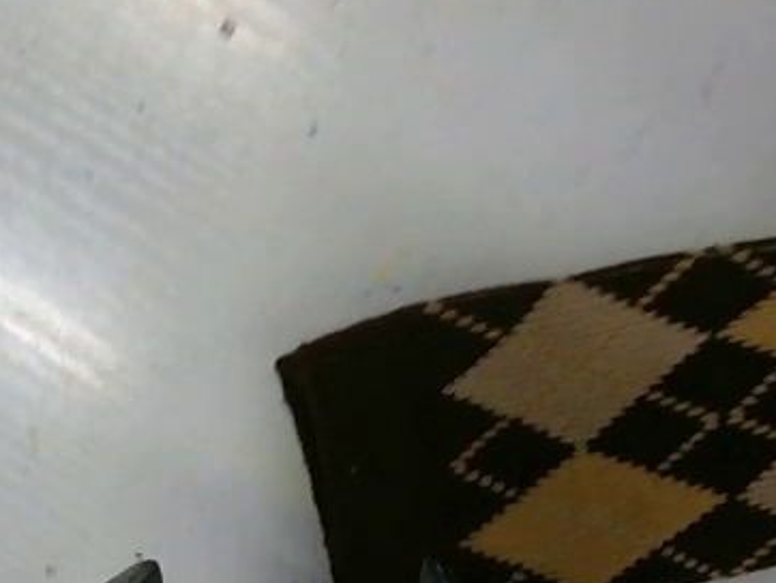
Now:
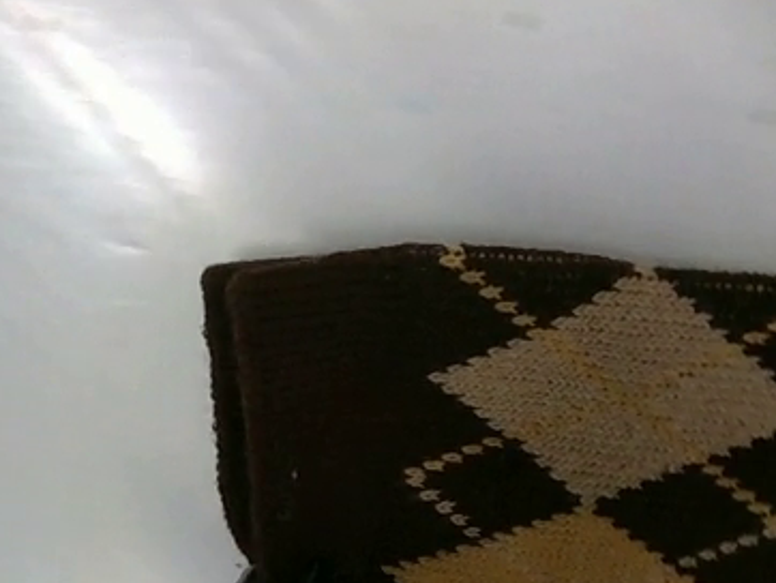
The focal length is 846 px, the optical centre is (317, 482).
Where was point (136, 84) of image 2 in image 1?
out of view
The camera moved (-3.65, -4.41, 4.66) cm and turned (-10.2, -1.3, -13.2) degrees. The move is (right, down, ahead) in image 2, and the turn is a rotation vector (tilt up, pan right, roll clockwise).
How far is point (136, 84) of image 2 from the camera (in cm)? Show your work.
In image 1: out of view, so can't triangulate
Depth by eye ≈ 11.8 cm
